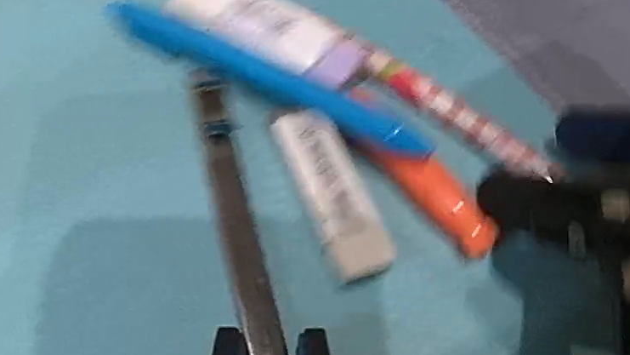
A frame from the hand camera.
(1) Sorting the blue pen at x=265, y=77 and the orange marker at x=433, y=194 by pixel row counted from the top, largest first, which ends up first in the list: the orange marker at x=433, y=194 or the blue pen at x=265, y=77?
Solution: The orange marker.
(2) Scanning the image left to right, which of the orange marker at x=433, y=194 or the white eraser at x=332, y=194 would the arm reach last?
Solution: The orange marker.
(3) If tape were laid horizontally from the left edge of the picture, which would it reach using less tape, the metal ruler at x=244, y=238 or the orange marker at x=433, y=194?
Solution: The metal ruler.
